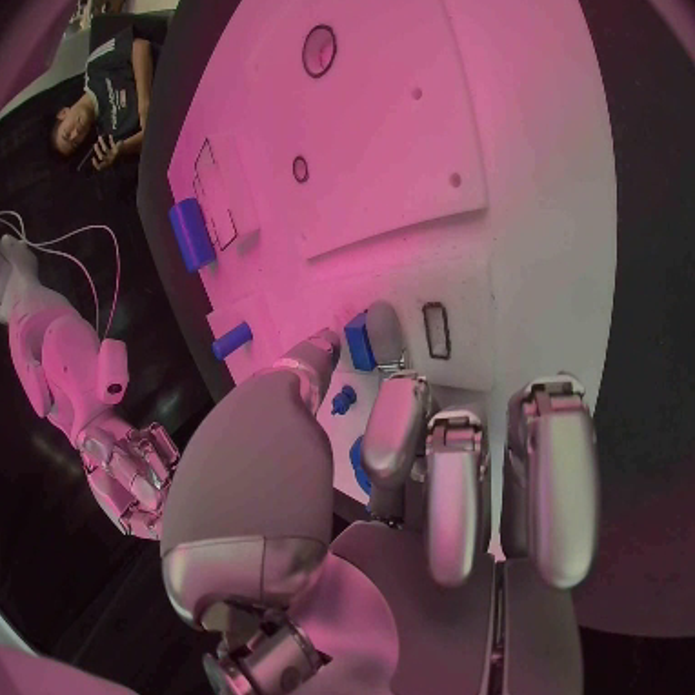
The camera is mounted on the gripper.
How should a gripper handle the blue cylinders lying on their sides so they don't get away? Close the fingers gently on both sides of the curved surface, since a cylinder on its side can roll if nudged.
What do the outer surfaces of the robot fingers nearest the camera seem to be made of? They seem to be made of smooth, silvery metal or a hard material with a metallic finish.
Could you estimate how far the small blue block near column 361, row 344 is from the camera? 5.1 inches.
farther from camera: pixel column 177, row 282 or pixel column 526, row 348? Pixel column 177, row 282 is the farther one.
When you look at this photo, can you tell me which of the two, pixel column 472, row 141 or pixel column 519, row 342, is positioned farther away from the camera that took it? Pixel column 519, row 342 is further away.
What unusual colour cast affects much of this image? A strong pink or magenta tint
